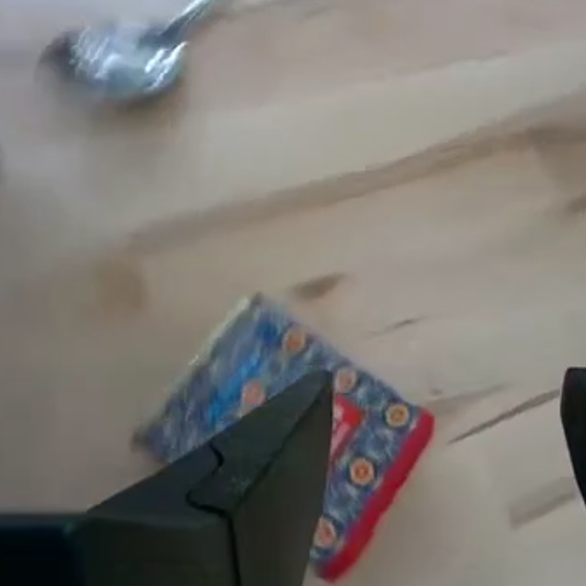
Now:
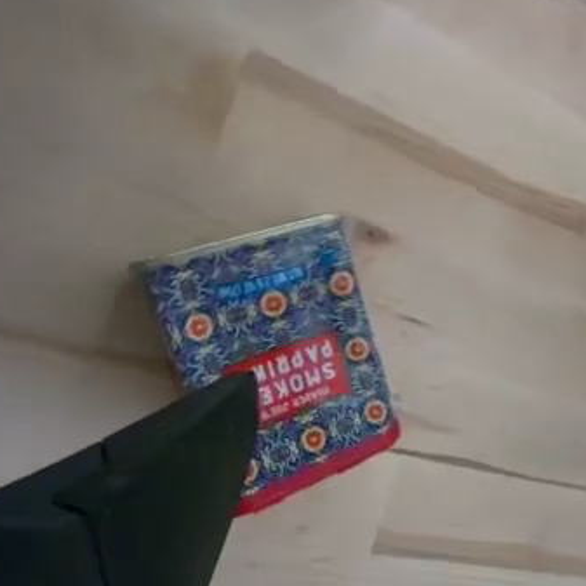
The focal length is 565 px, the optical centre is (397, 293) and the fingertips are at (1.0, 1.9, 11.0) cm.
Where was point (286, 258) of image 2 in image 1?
[236, 354]
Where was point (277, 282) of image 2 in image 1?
[243, 376]
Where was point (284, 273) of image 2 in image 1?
[244, 366]
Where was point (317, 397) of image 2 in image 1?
[341, 437]
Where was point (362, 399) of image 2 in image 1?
[380, 413]
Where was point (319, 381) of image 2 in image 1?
[336, 423]
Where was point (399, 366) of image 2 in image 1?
[417, 367]
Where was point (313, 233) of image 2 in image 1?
[242, 322]
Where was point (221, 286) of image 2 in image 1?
[203, 410]
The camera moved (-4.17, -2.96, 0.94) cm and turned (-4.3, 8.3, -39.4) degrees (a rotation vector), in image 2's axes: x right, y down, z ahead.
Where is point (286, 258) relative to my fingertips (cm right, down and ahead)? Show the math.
Match in image 1: (236, 354)
Lens distortion: small
Without the rotation = (236, 354) rotated by (4.3, -8.3, 39.4) degrees = (161, 166)
Shift in x = 161 - 286 = -125 px
Pixels from centre = 161 - 397 = -236 px
Depth = (focal length * move right - pixels from centre * move ahead) / shift = (565 * (-4.17) - (-236) * 0.94) / (-125) = (-2356.05 - (-221.84)) / (-125) = -2134.21 / (-125) = 17.1 cm
Right of the camera = (x - centre x) * depth / focal length = (286 - 397) * 17.1 / 565 = -3.4 cm
Down from the camera = (y - centre y) * depth / focal length = (258 - 293) * 17.1 / 565 = -1.1 cm
Offset = (right, down, depth) - fingertips = (-3.4, -1.1, 17.1) - (1.0, 1.9, 11.0) = (-4.4, -3.0, 6.1) cm
Between the fingers? no
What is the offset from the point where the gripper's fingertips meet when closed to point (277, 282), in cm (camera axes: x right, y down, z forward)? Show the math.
Match in image 1: (243, 376)
Lens distortion: small
Without the rotation = (243, 376) rotated by (4.3, -8.3, 39.4) degrees = (152, 189)
Shift in x = 152 - 277 = -125 px
Pixels from centre = 152 - 397 = -245 px
Depth = (focal length * move right - pixels from centre * move ahead) / shift = (565 * (-4.17) - (-245) * 0.94) / (-125) = (-2356.05 - (-230.3)) / (-125) = -2125.75 / (-125) = 17.0 cm
Right of the camera = (x - centre x) * depth / focal length = (277 - 397) * 17.0 / 565 = -3.6 cm
Down from the camera = (y - centre y) * depth / focal length = (282 - 293) * 17.0 / 565 = -0.3 cm
Offset = (right, down, depth) - fingertips = (-3.6, -0.3, 17.0) - (1.0, 1.9, 11.0) = (-4.6, -2.2, 6.0) cm
Between the fingers? no
